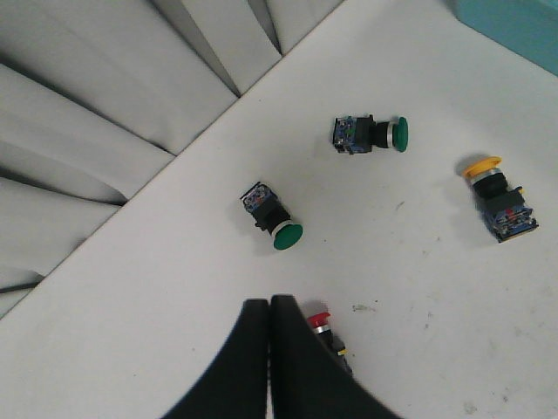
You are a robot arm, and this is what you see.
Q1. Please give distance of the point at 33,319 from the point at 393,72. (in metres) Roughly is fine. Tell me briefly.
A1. The distance of the point at 33,319 from the point at 393,72 is about 0.56 metres.

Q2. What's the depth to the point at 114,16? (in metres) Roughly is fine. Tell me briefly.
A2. The point at 114,16 sits 0.35 metres from the camera.

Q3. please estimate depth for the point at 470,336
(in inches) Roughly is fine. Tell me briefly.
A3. Measured from the camera, the point at 470,336 is 16 inches away.

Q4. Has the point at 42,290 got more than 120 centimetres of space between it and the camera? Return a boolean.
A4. False

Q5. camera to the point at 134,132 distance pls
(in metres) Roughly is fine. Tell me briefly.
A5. From the viewpoint of this photo, the point at 134,132 is 0.49 metres away.

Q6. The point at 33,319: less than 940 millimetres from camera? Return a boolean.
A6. True

